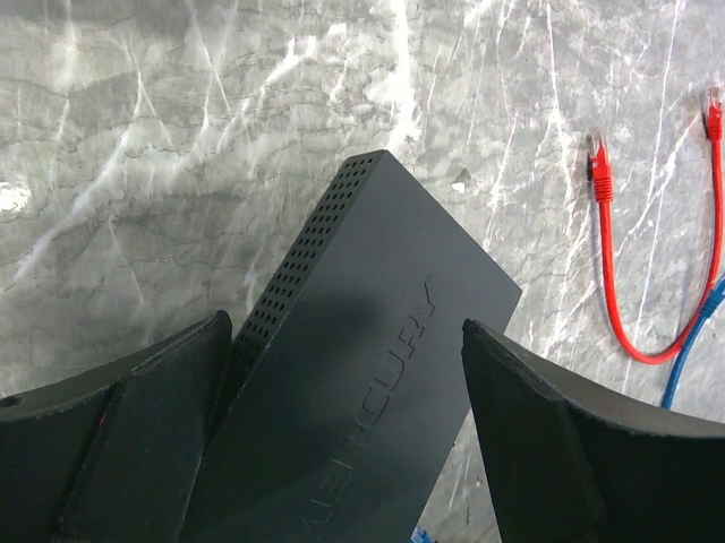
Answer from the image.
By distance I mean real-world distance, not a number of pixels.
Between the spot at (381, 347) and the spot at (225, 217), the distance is seventy millimetres.
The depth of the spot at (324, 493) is one hundred forty-nine millimetres.
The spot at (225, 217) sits one hundred fifty-one millimetres from the camera.
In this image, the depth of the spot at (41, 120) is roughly one hundred twenty millimetres.
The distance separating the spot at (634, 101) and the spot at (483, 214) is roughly one hundred seventy-one millimetres.
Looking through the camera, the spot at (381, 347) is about one hundred fifty-six millimetres away.
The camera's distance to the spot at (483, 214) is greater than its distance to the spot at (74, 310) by ninety-four millimetres.
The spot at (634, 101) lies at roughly two hundred ninety-eight millimetres from the camera.
